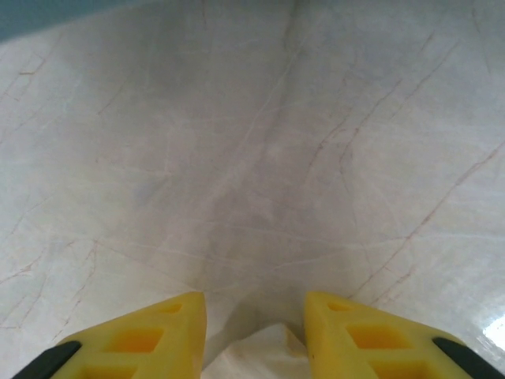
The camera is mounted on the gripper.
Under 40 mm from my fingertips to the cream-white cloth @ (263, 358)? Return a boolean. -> true
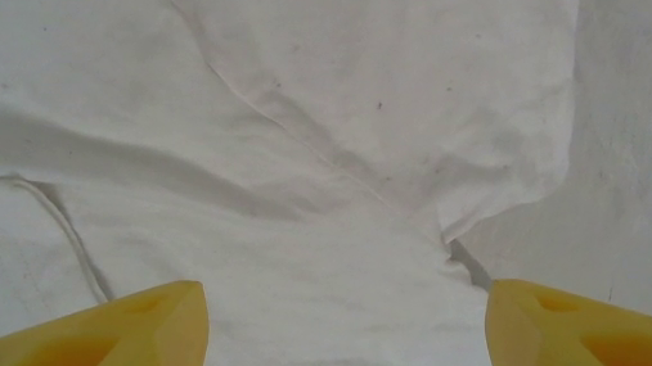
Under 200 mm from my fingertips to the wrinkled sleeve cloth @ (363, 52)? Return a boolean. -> true
